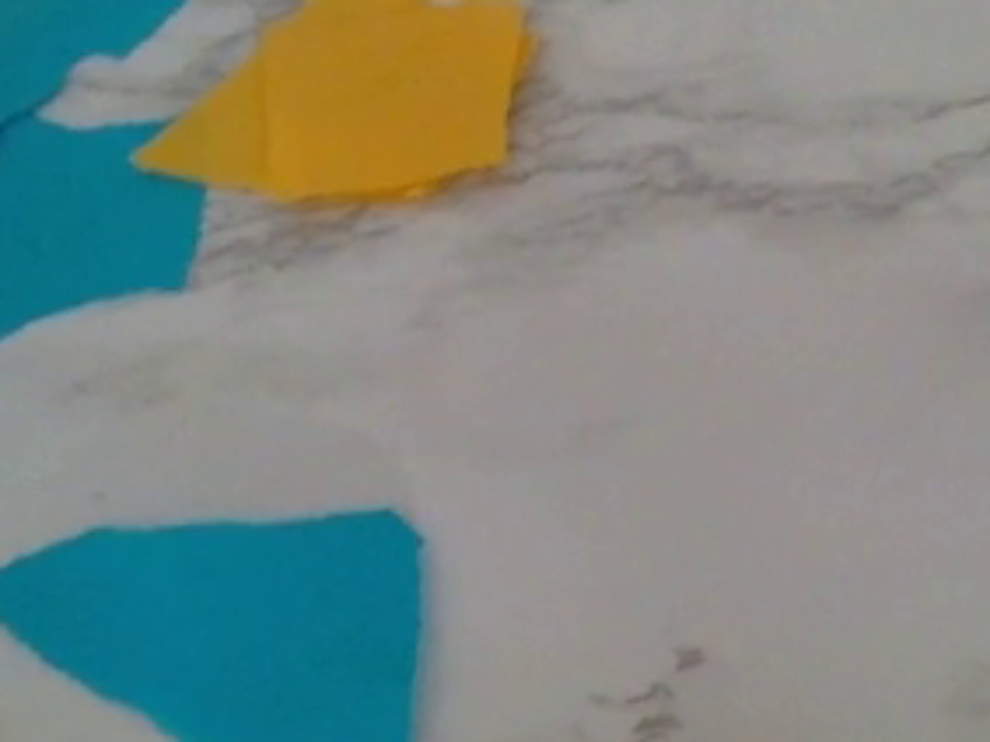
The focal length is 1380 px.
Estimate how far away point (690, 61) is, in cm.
25.7
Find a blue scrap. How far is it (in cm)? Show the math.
Pixel: (239, 642)
Edges: (50, 663), (418, 663)
Apparent span = 418 - 50 = 368 px
Actual span ≈ 4.9 cm
Distance = focal length × actual span / apparent span = 1380 × 4.9 / 368 = 18.4 cm
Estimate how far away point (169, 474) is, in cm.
20.1
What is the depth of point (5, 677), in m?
0.181
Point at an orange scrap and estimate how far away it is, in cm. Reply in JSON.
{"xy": [351, 85], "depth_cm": 25.4}
